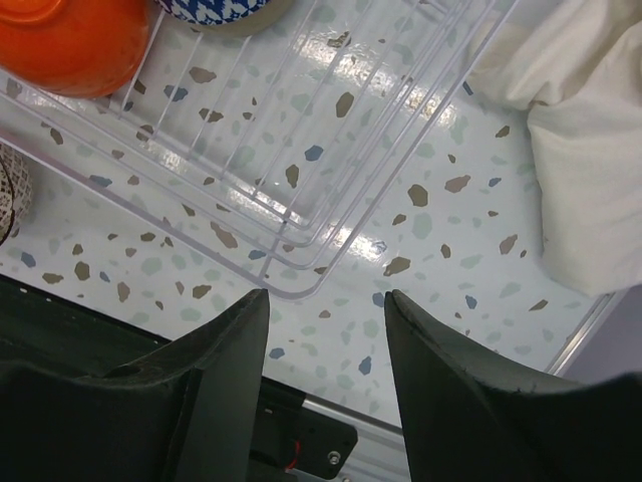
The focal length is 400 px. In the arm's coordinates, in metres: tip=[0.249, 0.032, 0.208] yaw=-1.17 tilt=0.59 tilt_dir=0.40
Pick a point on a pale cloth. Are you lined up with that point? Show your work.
Pale cloth: pixel (592, 151)
Spot straight below the gripper: (327, 202)
Error right in the image ≈ 0.188 m
Error up in the image ≈ 0.047 m
Image right, in the arm's axes = (cos(yaw), sin(yaw)) = (cos(-1.17), sin(-1.17)) = (0.390, -0.921)
Image up, in the arm's axes = (-sin(yaw), cos(yaw)) = (0.921, 0.390)
Move = error right × image right + error up × image up = 0.188 × (0.390, -0.921) + 0.047 × (0.921, 0.390) = (0.117, -0.155) m
New position = tip + move = (0.249, 0.032) + (0.117, -0.155) = (0.366, -0.123) m
Length of the move = √(0.117² + (-0.155)²) = 0.194 m
Lined up (within 0.02 m)? 0.194 ≥ 0.02, so no
